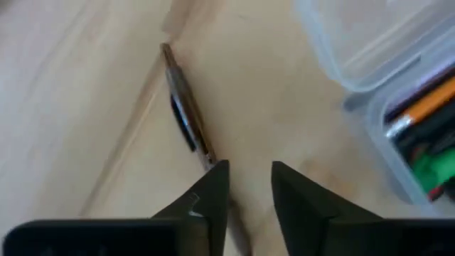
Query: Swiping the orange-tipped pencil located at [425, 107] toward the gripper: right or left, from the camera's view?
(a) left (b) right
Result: a
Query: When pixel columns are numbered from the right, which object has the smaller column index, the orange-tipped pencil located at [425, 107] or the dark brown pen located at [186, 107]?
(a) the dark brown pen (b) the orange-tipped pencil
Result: b
